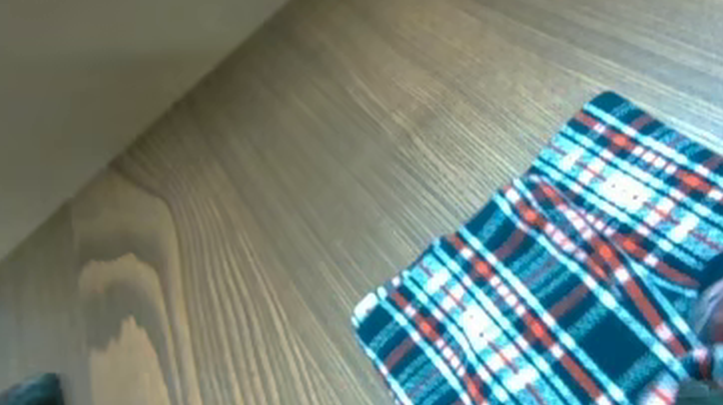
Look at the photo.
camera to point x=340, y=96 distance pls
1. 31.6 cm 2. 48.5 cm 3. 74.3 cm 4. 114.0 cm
2. 48.5 cm
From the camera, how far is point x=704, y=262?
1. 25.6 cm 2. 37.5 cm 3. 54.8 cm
1. 25.6 cm
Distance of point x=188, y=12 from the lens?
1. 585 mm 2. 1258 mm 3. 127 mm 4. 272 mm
1. 585 mm
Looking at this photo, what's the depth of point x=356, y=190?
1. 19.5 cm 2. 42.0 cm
2. 42.0 cm
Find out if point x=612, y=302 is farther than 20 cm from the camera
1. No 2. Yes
2. Yes
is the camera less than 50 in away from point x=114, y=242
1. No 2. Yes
2. Yes
